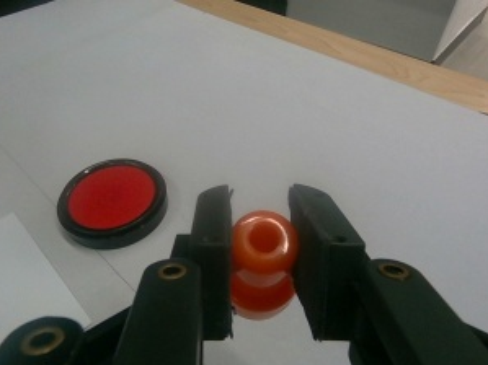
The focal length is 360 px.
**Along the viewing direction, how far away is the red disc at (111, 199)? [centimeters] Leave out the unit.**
22.3

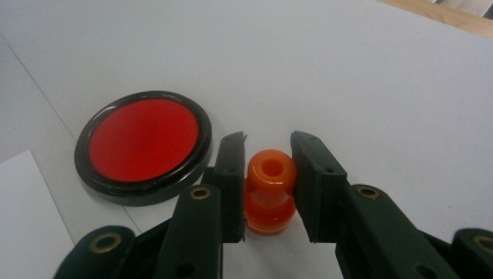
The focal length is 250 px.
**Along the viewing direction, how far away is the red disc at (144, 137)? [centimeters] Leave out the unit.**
12.9

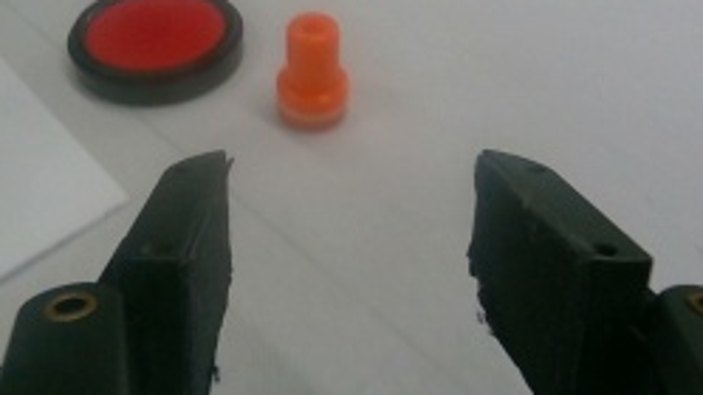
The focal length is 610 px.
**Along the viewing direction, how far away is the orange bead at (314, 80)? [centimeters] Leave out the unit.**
20.9

